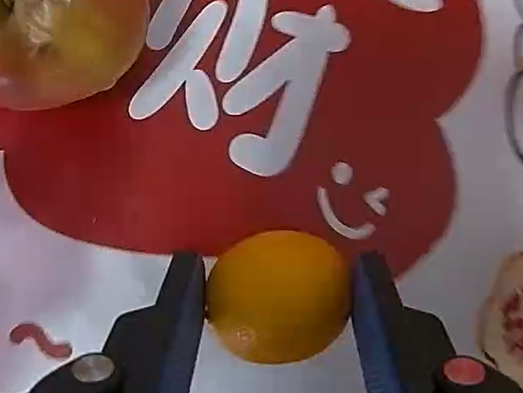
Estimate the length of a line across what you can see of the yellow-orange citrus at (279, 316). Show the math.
Real span ≈ 3.1 cm
Edges: (279, 230), (279, 365)
Apparent span = 365 - 230 = 135 px
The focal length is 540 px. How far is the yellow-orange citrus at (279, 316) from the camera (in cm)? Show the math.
Depth = focal length * real span / apparent span = 540 * 3.1 / 135 = 12.4 cm
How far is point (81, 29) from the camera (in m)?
0.138
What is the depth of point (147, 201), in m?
0.178
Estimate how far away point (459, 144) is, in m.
0.210
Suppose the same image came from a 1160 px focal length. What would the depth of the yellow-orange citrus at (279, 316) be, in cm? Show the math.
Depth = focal length * real span / apparent span = 1160 * 3.1 / 135 = 26.6 cm
